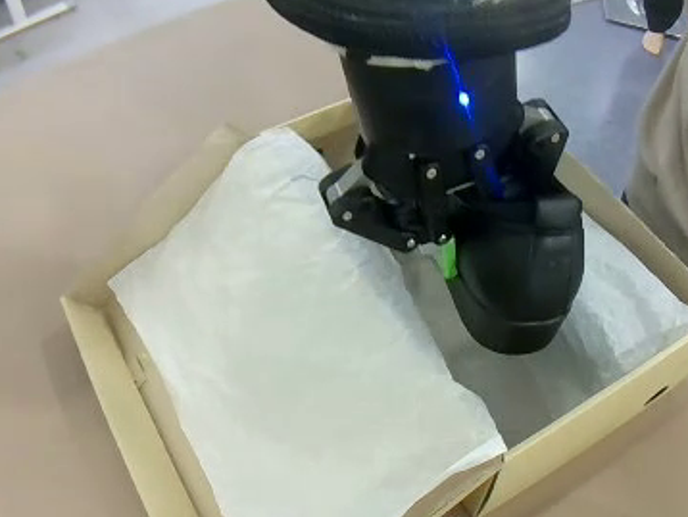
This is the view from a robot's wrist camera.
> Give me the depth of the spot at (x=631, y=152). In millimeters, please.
1764 millimeters.
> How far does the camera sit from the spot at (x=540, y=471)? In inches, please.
17 inches.
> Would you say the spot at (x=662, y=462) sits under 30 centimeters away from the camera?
No.
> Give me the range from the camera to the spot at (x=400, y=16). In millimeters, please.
221 millimeters.
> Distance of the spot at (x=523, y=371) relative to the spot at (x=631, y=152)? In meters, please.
1.46 meters.
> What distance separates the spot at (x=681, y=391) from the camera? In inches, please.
19 inches.
